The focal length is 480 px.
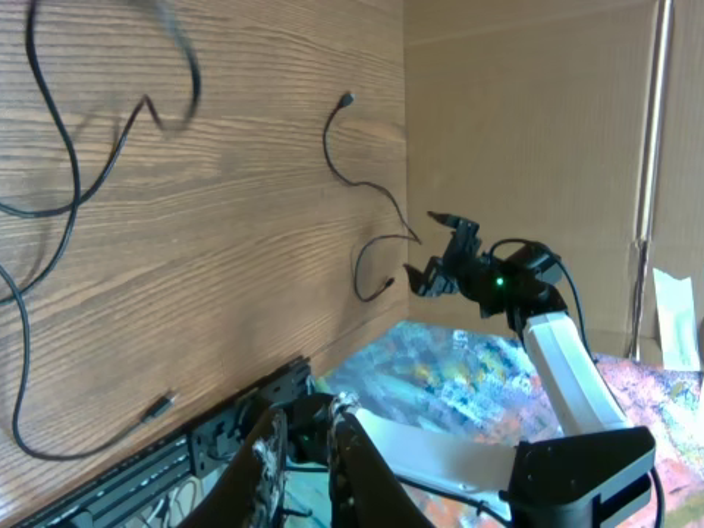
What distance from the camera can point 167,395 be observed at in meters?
0.549

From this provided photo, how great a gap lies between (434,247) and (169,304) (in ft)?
2.121

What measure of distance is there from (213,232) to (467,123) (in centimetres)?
59.7

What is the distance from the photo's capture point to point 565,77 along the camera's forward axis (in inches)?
33.90

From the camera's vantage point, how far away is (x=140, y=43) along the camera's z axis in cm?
48.1

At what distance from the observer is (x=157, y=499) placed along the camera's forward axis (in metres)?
0.524

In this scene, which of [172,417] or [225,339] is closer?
[172,417]

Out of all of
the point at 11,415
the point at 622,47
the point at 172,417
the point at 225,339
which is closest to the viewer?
the point at 11,415

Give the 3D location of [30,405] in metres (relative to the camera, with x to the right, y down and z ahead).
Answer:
(-0.297, 0.131, 0.415)

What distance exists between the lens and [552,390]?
540 millimetres

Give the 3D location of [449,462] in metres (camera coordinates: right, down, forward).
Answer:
(0.097, 0.200, 0.487)

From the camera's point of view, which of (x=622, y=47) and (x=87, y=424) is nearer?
(x=87, y=424)

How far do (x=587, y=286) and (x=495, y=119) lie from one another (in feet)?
1.178

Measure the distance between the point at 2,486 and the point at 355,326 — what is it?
0.607 m

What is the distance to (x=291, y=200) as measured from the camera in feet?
2.343

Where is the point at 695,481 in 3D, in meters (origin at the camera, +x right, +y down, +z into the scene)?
(0.622, 0.396, 0.905)

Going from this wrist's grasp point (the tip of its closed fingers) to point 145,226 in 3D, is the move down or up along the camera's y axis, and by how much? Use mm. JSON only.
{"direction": "up", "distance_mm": 75}

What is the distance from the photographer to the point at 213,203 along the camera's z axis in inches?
23.06

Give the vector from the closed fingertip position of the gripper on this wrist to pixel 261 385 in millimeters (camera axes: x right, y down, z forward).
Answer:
(-122, 139, 580)

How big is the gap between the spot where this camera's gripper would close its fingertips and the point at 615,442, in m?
0.454

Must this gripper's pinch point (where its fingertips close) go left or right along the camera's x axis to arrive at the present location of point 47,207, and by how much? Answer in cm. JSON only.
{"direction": "left", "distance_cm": 27.1}

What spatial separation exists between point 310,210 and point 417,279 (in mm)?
212

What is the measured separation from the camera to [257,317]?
674 millimetres

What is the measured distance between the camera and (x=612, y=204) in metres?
0.866

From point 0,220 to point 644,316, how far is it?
963 mm

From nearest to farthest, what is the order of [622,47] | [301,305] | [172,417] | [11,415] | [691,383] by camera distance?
[11,415] → [172,417] → [301,305] → [622,47] → [691,383]

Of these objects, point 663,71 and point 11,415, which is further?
point 663,71
